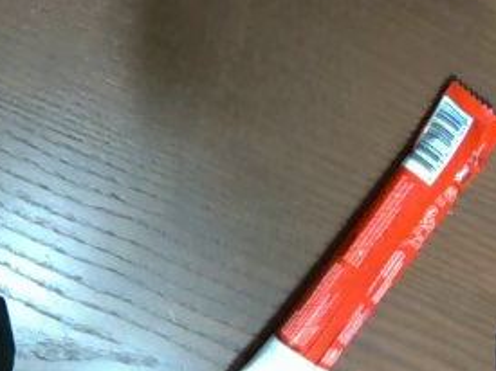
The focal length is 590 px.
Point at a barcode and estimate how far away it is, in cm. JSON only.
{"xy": [450, 123], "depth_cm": 23.1}
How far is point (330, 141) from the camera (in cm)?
23.2
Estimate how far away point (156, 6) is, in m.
0.216
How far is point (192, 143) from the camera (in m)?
0.224
